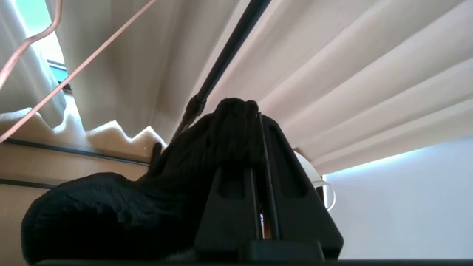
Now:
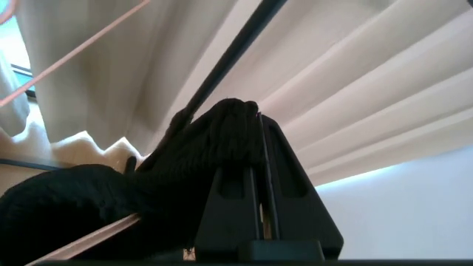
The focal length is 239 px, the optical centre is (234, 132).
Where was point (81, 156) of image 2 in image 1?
[113, 142]
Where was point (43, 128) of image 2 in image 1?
[78, 118]
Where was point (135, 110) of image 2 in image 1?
[157, 100]
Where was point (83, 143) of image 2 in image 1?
[114, 131]
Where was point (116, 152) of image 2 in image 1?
[143, 139]
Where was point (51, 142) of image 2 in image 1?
[86, 130]
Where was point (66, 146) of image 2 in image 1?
[99, 134]
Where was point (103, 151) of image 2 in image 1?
[131, 138]
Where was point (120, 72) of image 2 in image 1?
[142, 66]
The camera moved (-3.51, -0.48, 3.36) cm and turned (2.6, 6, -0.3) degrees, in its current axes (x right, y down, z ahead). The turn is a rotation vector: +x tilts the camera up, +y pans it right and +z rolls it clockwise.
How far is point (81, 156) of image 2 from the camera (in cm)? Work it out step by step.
In image 1: (113, 142)
Lens distortion: small
Corrected for the turn = (113, 142) rotated by (-2.6, -6, 0.3) degrees = (79, 153)
Shift in y = 153 − 156 = -3 px, too small to triangulate
Depth by eye ≈ 105.8 cm
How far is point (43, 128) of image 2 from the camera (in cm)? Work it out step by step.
In image 1: (78, 118)
Lens distortion: small
Corrected for the turn = (78, 118) rotated by (-2.6, -6, 0.3) degrees = (40, 127)
Shift in x = 40 − 43 = -3 px, too small to triangulate
Depth by eye ≈ 100.8 cm
